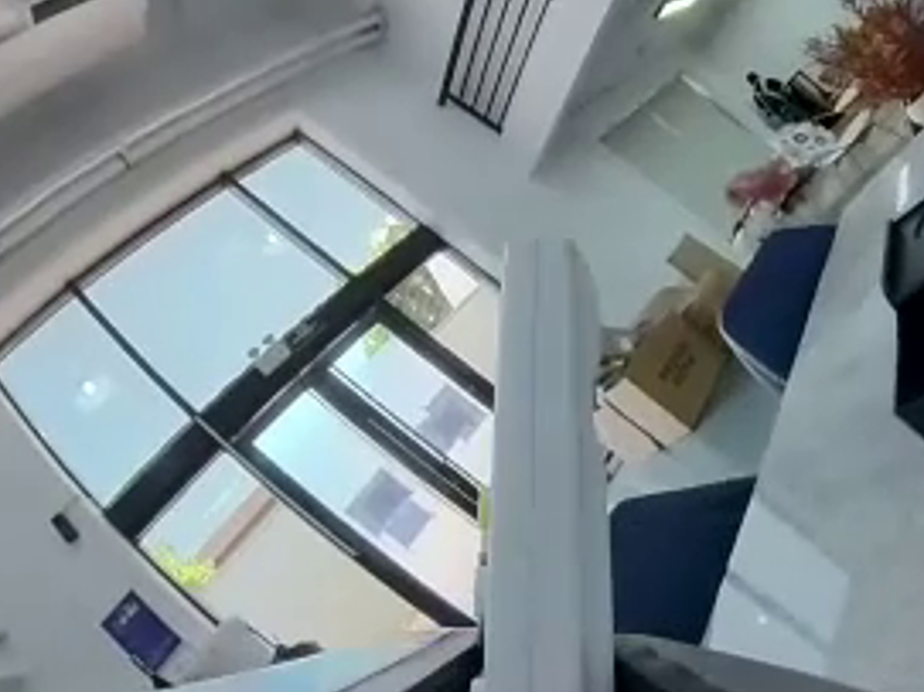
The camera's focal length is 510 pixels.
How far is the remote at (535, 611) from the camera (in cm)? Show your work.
Real span ≈ 2.4 cm
Endpoints: (480, 613), (613, 610)
Apparent span = √((613 - 480)² + (613 - 610)²) = 133 px
Distance = focal length · real span / apparent span = 510 · 2.4 / 133 = 9.2 cm
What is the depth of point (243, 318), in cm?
355.3
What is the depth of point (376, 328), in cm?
386.4
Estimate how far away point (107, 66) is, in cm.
297.7
